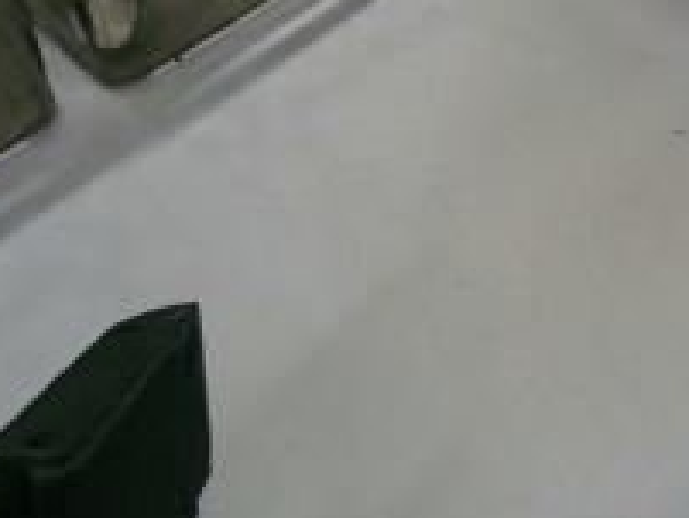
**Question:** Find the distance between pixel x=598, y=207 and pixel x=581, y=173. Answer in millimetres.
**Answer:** Roughly 14 millimetres.

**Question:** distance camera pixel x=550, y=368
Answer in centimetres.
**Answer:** The camera is 20.8 centimetres from pixel x=550, y=368.

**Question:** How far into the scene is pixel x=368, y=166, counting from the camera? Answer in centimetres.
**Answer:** The depth is 23.9 centimetres.

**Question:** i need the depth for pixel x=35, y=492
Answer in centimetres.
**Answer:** Pixel x=35, y=492 sits about 6.5 centimetres away.

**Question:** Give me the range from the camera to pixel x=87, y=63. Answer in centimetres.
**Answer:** Depth: 24.0 centimetres.

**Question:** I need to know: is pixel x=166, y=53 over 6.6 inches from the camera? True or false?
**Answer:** True

